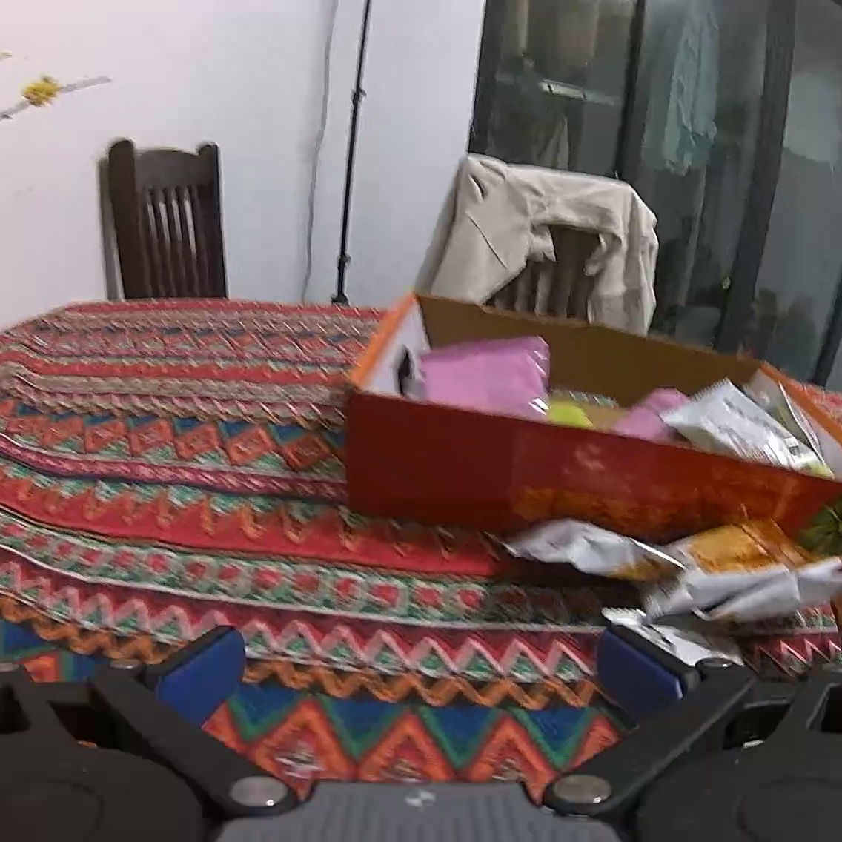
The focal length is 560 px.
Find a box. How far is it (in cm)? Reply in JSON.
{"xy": [416, 459], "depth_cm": 26.9}
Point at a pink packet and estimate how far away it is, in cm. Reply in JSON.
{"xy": [502, 376], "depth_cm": 29.8}
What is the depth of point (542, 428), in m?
0.250
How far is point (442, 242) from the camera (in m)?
1.213
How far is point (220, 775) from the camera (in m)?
0.061
